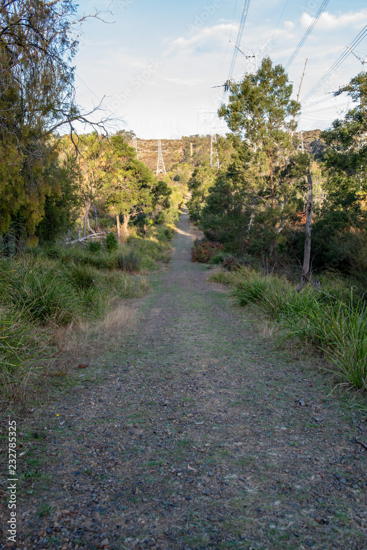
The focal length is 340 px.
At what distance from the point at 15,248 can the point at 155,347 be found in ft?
17.1

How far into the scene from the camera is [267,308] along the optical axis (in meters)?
7.85

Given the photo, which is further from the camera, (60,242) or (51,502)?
(60,242)

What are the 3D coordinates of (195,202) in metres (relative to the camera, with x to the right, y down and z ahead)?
(1.80, -11.33, 53.09)

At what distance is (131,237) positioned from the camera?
83.5 ft

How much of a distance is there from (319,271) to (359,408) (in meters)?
13.6

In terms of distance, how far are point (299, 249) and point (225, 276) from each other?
5.57m

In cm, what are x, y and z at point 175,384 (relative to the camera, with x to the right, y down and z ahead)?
(-11, 141, 441)

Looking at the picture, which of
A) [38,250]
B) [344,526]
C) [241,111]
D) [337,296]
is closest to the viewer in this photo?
[344,526]

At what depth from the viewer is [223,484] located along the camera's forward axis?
2.50m

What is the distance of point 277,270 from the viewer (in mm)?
14625

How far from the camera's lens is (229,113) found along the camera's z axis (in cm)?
1702

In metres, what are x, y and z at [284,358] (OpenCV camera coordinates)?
(1.58, 1.31, 5.37)

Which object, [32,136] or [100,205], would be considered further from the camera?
[100,205]

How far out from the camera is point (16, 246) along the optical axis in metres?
8.84

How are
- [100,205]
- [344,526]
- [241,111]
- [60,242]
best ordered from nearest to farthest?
[344,526]
[60,242]
[241,111]
[100,205]

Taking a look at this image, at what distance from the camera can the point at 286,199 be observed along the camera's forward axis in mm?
15797

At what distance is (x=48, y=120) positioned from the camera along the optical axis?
8.71 meters

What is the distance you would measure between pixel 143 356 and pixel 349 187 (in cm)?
1482

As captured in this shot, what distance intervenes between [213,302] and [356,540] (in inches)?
315

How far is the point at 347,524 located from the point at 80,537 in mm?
1624

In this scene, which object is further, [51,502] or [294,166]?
[294,166]

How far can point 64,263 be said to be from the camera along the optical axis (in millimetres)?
9547
